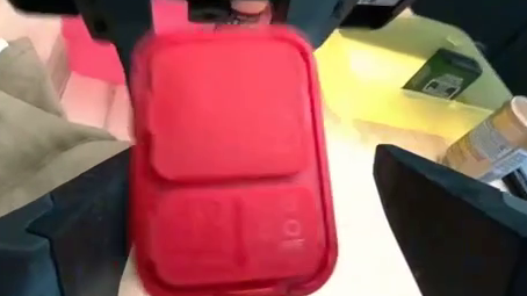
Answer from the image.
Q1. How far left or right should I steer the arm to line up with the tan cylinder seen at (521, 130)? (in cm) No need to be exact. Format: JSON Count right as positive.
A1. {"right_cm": 29}

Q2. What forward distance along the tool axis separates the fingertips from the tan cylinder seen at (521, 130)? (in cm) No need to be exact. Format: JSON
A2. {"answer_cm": 25}

